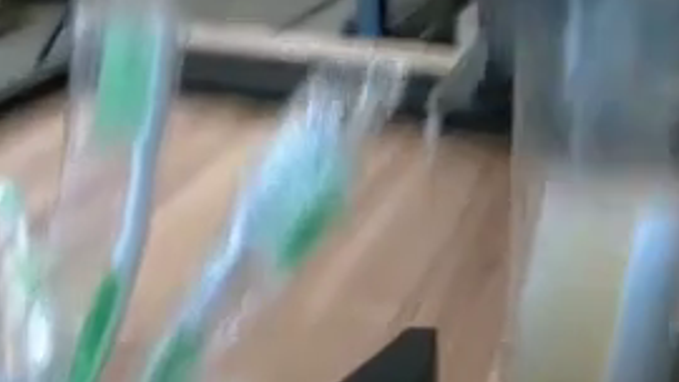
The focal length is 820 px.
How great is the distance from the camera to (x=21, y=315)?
403 mm

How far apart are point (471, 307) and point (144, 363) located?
0.154 meters

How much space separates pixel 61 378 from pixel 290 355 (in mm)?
94

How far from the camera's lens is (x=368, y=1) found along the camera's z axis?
5.565 ft

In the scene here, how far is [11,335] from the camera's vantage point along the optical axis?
0.388 metres

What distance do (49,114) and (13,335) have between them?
310 mm

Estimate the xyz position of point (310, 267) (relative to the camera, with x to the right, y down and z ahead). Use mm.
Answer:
(-14, 41, 443)

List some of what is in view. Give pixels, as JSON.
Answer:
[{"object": "clear wrapper", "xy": [594, 282]}]

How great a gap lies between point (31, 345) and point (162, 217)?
0.139 meters

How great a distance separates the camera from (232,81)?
68.2 cm

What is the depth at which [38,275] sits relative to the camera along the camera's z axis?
43.8cm

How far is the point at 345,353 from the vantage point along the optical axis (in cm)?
37.3

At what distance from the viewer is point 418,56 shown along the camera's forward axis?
2.372ft

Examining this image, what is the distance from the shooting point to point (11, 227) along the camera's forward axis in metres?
0.491

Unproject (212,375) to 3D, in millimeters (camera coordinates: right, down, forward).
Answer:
(-53, 81, 363)
